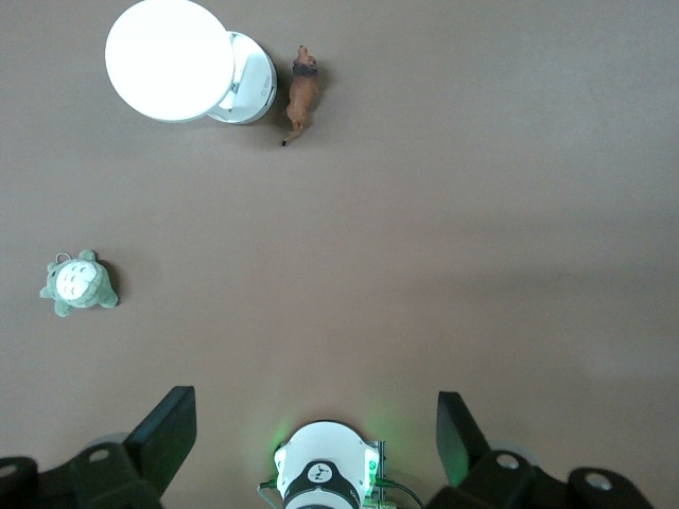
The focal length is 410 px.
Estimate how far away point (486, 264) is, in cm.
64.9
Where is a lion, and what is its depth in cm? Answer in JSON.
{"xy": [302, 95], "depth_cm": 54.5}
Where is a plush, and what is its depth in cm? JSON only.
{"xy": [77, 284], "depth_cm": 61.5}
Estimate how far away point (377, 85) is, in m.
0.589
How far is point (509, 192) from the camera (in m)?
0.620
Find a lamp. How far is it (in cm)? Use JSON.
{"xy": [171, 58], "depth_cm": 37.9}
